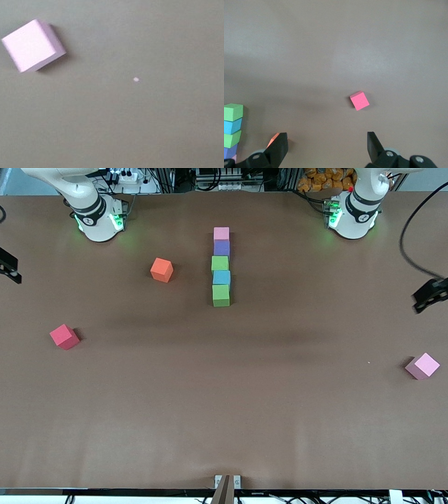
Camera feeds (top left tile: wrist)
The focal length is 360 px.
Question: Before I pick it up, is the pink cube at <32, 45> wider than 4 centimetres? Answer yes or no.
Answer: Yes.

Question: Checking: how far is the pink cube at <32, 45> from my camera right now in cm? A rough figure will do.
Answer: It's about 52 centimetres away.

